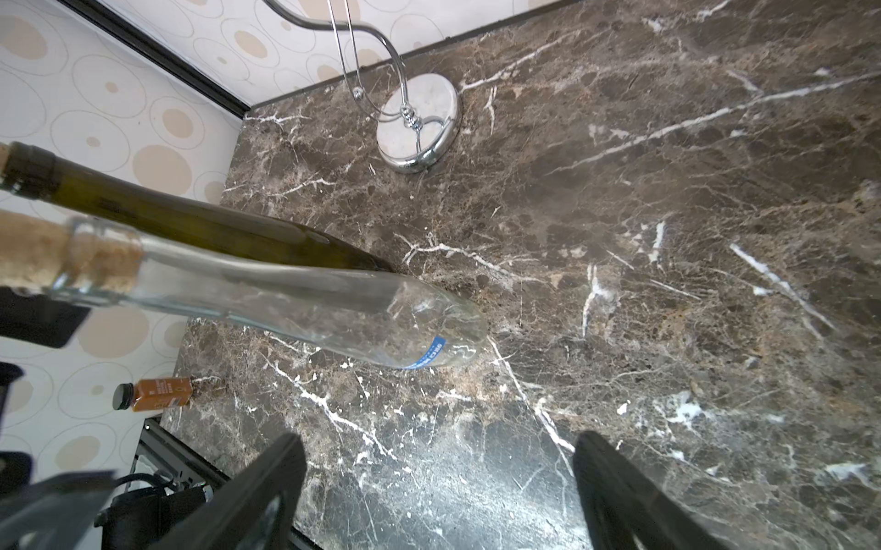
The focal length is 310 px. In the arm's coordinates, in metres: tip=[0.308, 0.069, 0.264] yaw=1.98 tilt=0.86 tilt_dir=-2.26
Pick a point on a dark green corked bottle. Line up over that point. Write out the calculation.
Dark green corked bottle: pixel (190, 222)
Where the gripper would land: (559, 392)
Gap right in the image ≈ -0.224 m
Gap up in the image ≈ 0.122 m
Image right, in the arm's axes = (cos(yaw), sin(yaw)) = (cos(1.98), sin(1.98)) = (-0.398, 0.917)
Image up, in the arm's axes = (-sin(yaw), cos(yaw)) = (-0.917, -0.398)
Move = gap right * image right + gap up * image up = -0.224 * (-0.398, 0.917) + 0.122 * (-0.917, -0.398) = (-0.023, -0.254) m
Target = tip + move = (0.308, 0.069) + (-0.023, -0.254) = (0.285, -0.185) m
Length of the move = sqrt((-0.023)^2 + (-0.254)^2) = 0.255 m
Lined up to begin with (within 0.02 m)? 0.255 >= 0.02, so no
